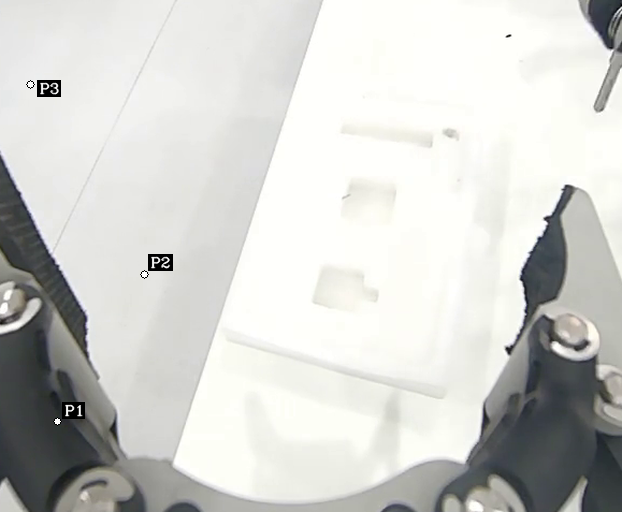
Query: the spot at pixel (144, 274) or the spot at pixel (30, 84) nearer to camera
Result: The spot at pixel (144, 274)
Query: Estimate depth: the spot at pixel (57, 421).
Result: Roughly 0.08 m
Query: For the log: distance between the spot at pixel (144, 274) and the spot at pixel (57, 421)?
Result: Roughly 1.19 m
